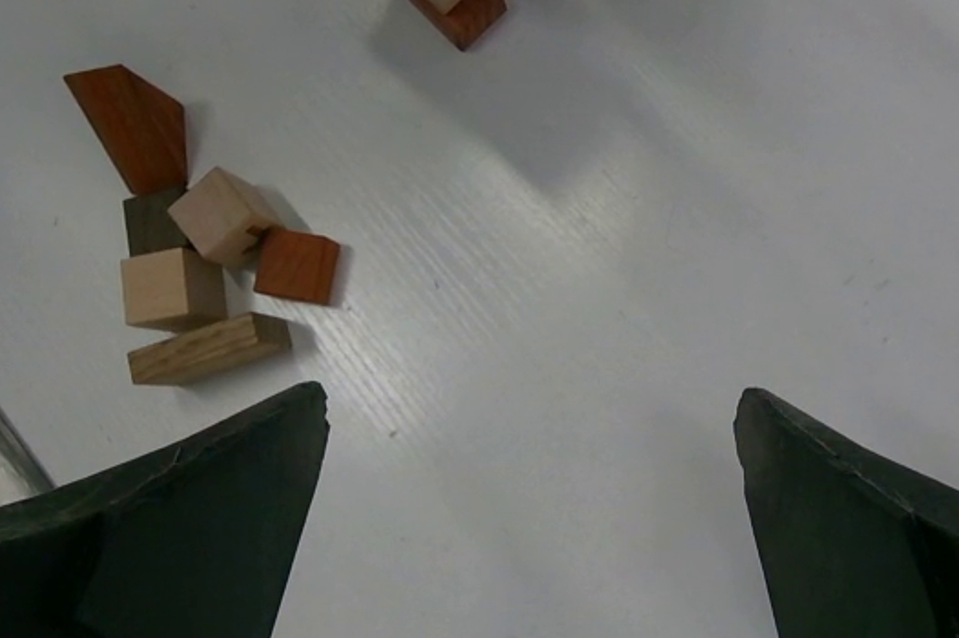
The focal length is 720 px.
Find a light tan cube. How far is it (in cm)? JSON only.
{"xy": [172, 290], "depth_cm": 30.3}
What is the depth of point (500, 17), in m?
0.331
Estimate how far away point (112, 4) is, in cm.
35.7
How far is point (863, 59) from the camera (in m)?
0.308
